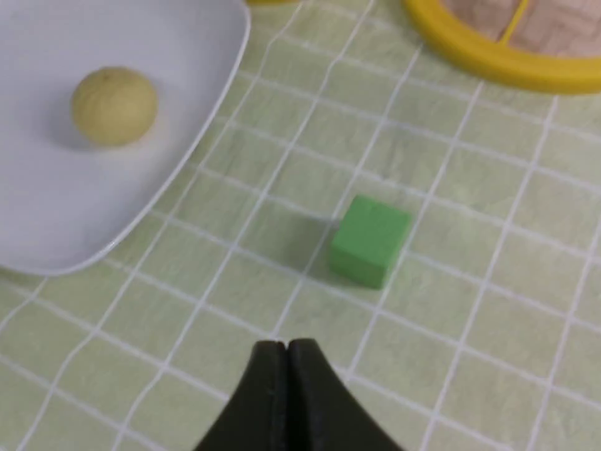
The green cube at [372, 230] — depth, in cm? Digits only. 31.7
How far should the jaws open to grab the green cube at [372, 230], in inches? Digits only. 1.4
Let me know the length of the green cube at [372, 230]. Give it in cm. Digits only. 4.9
